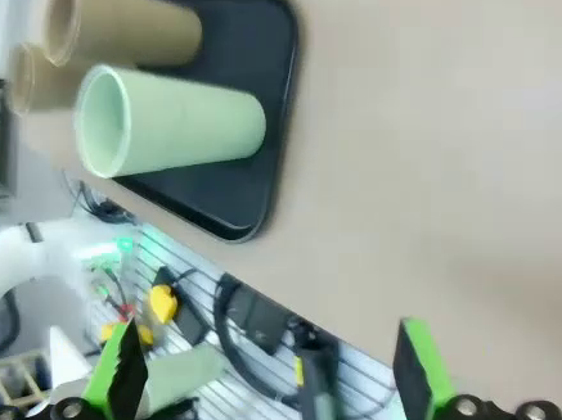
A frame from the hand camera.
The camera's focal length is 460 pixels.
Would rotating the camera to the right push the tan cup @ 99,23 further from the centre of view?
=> yes
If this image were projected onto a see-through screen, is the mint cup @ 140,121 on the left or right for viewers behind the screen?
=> right
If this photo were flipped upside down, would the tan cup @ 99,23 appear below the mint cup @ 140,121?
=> yes
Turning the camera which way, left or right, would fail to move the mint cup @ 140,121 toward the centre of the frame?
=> right
